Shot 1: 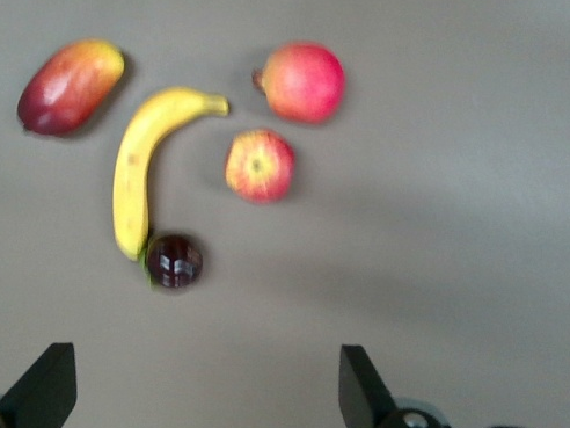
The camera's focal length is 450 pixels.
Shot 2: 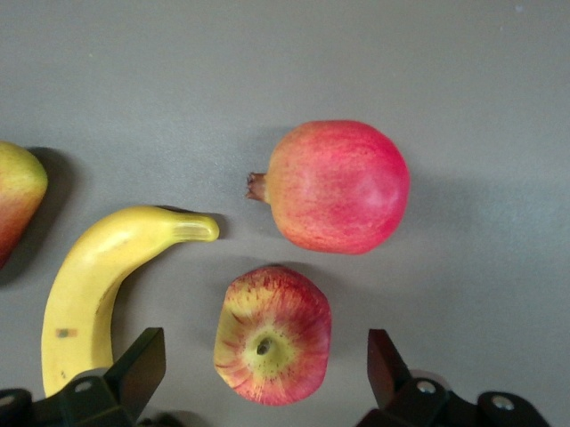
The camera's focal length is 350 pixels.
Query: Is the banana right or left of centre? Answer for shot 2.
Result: Left.
